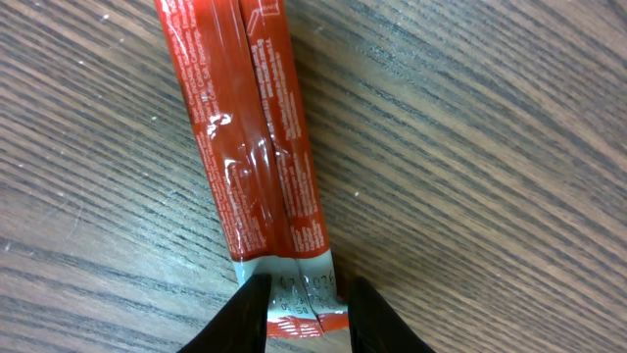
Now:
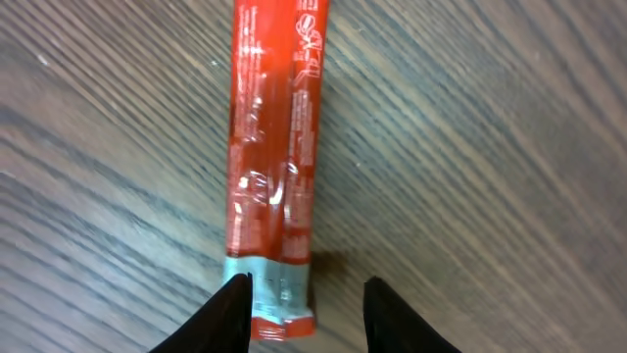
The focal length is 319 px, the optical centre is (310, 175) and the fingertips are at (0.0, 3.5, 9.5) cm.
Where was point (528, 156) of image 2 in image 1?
[572, 133]
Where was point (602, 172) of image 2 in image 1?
out of view
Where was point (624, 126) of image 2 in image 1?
out of view
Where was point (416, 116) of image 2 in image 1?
[417, 120]
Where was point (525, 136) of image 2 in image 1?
[565, 109]
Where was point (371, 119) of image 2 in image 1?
[361, 137]
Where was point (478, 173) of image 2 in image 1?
[507, 169]
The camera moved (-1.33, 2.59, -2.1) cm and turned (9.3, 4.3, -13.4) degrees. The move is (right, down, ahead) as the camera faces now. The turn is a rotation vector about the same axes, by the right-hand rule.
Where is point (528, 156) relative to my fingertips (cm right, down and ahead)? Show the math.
In image 1: (572, 133)
Lens distortion: small
Without the rotation = (572, 133) rotated by (-9.3, -4.3, 13.4) degrees = (532, 241)
Disparity in y = 241 − 156 = 85 px
Pixels from centre = 241 − 175 = 66 px
Depth = (focal length × move down − pixels from centre × move ahead) ÷ disparity = (319 × 2.59 − 66 × (-2.1)) ÷ 85 = (826.21 − (-138.6)) ÷ 85 = 964.81 ÷ 85 = 11.4 cm
Right of the camera = (x − centre x) × depth ÷ focal length = (528 − 310) × 11.4 ÷ 319 = 7.8 cm
Down from the camera = (y − centre y) × depth ÷ focal length = (156 − 175) × 11.4 ÷ 319 = -0.7 cm
Offset = (right, down, depth) − fingertips = (7.8, -0.7, 11.4) − (0.0, 3.5, 9.5) = (7.8, -4.2, 1.9) cm
Would closing now pinch that exact spot? no
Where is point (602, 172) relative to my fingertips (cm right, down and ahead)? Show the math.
In image 1: out of view, so can't triangulate
Depth ≈ 11.3 cm
Right of the camera ≈ 10.5 cm
Down from the camera ≈ -0.1 cm
Offset = (right, down, depth) − fingertips = (10.5, -0.1, 11.3) − (0.0, 3.5, 9.5) = (10.5, -3.6, 1.8) cm
Would closing now pinch that exact spot? no
